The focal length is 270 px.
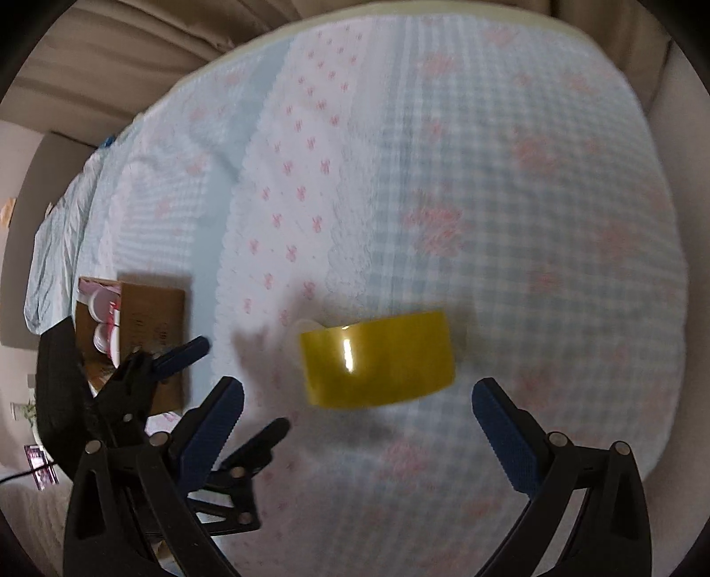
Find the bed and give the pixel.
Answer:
(400, 133)

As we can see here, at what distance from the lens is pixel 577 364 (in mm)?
141

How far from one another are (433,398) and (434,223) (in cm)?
12.6

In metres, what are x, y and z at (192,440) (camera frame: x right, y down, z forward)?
(-0.049, 0.043, 0.064)

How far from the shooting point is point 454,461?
168 mm

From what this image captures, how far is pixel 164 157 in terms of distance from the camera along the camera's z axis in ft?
1.16

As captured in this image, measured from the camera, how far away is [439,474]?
17.0 cm

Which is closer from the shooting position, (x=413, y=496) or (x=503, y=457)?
(x=503, y=457)

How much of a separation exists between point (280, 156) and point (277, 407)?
0.24 m

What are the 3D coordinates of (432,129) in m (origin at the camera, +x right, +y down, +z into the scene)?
(0.065, -0.144, 0.192)

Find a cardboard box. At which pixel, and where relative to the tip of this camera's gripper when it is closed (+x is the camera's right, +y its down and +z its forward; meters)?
(153, 320), offset (-0.230, -0.014, 0.118)

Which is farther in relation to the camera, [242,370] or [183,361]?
[242,370]

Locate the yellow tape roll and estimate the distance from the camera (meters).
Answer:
(377, 360), 0.120 meters

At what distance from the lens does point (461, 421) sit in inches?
6.69

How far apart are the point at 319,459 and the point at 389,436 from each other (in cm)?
7.0

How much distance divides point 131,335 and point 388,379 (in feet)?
0.90

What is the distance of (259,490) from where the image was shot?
8.97 inches

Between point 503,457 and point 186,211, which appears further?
point 186,211

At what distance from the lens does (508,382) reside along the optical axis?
16.0 cm

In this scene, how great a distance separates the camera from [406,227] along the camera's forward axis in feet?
0.65
